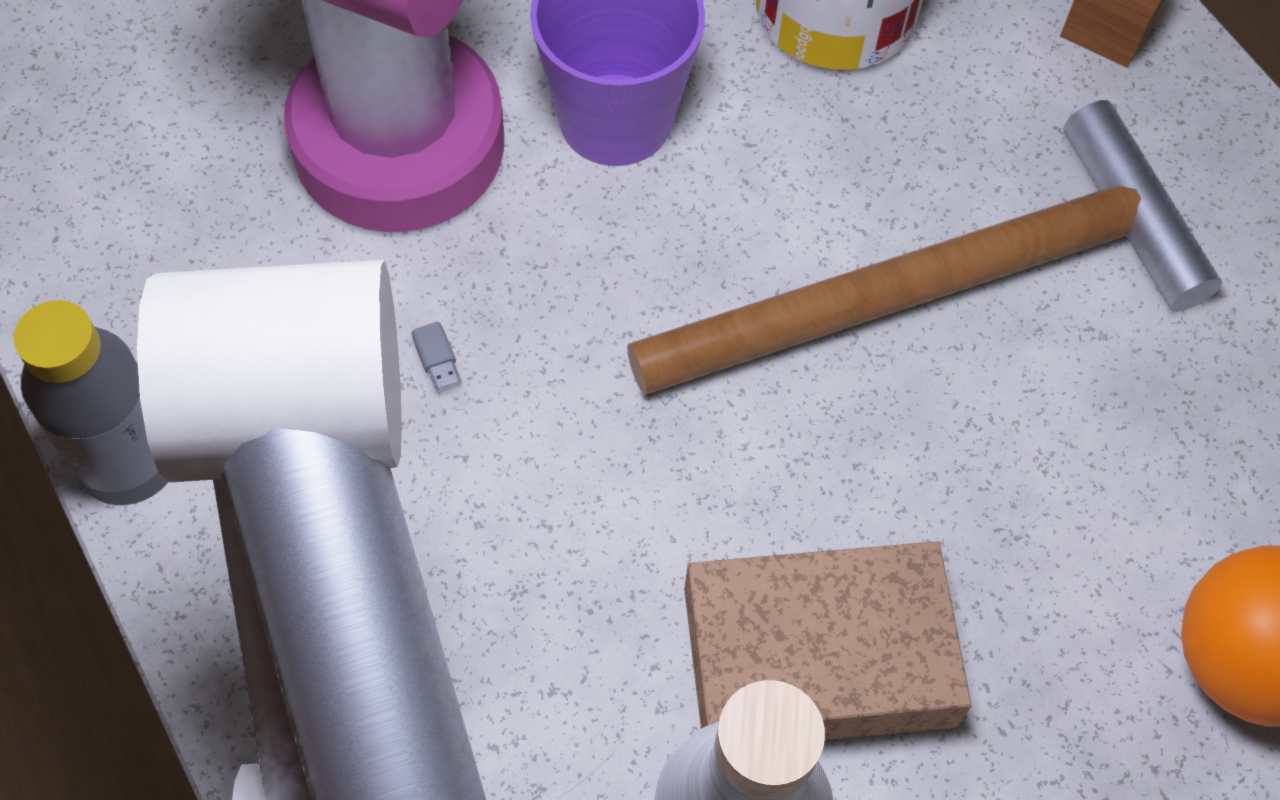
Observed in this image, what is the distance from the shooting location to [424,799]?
1.538 ft

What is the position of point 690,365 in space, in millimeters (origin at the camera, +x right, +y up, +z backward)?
(23, 16, -759)

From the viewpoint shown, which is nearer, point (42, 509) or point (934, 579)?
point (934, 579)

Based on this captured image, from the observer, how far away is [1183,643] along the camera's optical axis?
0.699 m

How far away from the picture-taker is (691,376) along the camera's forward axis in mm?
764

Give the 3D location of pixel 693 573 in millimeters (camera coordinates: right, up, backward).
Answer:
(22, -73, -699)

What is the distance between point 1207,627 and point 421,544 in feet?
1.098

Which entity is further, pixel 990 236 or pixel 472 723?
pixel 990 236

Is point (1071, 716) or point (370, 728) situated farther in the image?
point (1071, 716)

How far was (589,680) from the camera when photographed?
71.2 centimetres

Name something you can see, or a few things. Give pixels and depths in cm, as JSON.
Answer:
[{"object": "bottle", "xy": [87, 401], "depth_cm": 66.4}, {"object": "plug", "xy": [436, 356], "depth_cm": 77.1}]

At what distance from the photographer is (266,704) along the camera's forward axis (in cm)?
53.2

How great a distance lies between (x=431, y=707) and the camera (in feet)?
1.566

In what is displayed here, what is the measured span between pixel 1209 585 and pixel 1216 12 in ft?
4.628

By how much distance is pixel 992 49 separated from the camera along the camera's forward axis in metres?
0.870

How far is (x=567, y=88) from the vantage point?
0.771 metres

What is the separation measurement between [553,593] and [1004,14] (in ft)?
1.312
